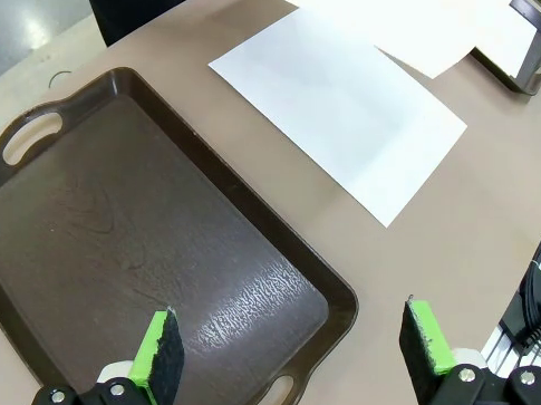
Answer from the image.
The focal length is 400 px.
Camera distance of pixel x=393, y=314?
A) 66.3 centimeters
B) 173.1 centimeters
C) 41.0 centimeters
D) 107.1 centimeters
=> C
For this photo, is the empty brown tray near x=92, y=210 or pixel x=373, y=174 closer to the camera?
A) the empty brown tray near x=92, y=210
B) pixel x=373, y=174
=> A
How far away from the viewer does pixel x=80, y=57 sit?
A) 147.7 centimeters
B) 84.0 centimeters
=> A
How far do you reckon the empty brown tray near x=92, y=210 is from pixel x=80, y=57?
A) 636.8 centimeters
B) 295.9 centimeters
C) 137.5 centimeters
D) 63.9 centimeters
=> C
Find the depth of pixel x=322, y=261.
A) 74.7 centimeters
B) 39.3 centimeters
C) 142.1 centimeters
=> B
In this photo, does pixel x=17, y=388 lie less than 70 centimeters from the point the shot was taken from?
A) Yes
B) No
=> A
